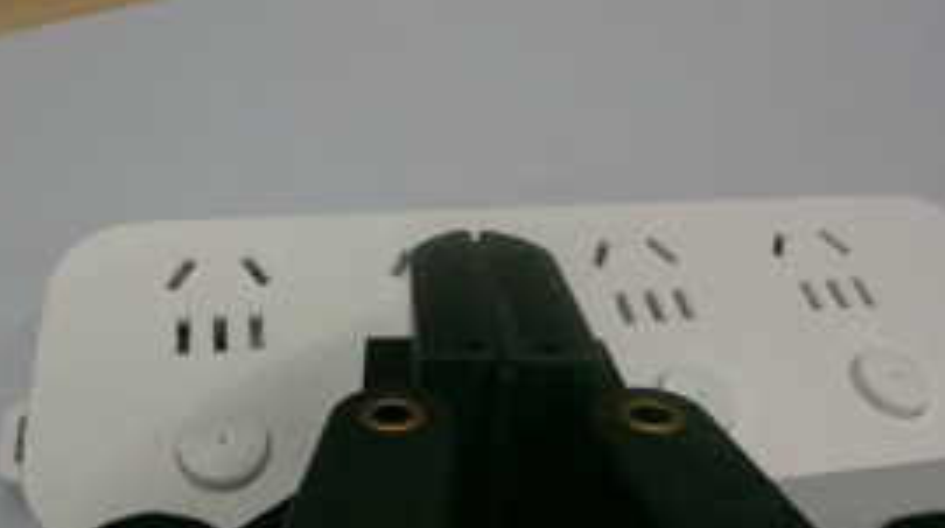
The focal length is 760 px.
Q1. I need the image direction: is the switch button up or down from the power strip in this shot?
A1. down

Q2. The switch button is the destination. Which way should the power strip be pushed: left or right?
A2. left

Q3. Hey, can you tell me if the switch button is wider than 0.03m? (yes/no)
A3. no

